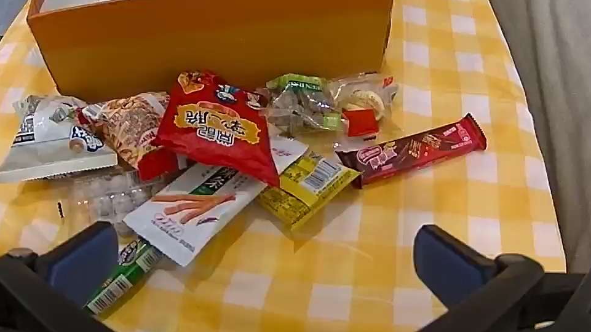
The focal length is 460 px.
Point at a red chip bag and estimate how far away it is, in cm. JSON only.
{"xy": [219, 127], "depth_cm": 32.4}
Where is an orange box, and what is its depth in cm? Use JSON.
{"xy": [212, 35], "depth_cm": 35.8}
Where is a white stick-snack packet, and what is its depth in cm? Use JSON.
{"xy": [194, 214], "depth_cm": 30.4}
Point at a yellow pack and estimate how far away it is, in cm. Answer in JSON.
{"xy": [309, 187], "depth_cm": 32.4}
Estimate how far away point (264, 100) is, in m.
0.389
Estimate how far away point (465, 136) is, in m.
0.355
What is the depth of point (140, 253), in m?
0.300
